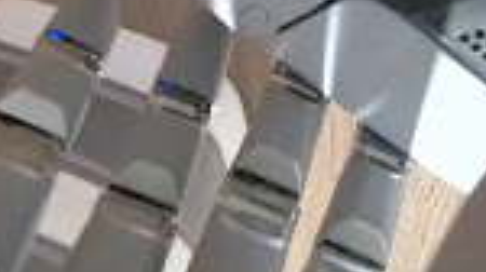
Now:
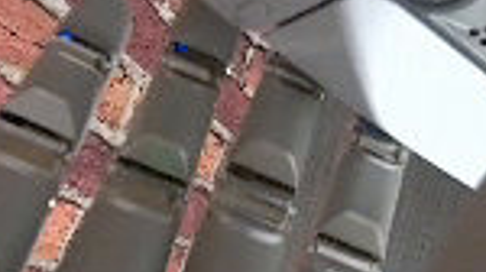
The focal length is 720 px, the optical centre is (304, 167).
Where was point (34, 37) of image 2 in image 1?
out of view
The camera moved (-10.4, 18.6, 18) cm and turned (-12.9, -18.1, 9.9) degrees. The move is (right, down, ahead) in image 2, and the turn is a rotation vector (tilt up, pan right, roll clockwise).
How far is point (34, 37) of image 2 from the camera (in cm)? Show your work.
Same point in image 1: out of view, so can't triangulate
Estimated depth ≈ 62.8 cm
